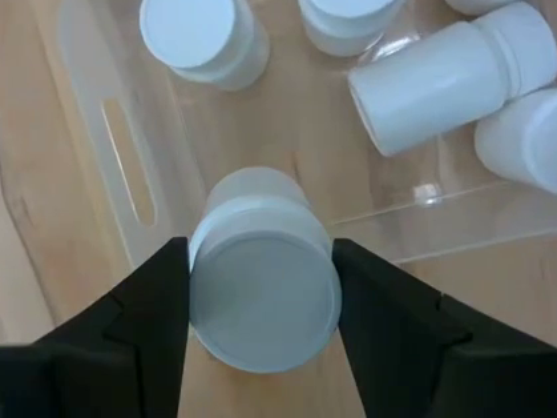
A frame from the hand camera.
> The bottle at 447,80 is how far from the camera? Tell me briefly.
The distance from the camera to the bottle at 447,80 is 16.3 cm.
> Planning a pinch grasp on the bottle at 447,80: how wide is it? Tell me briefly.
Edge to edge, the bottle at 447,80 spans 3.7 cm.
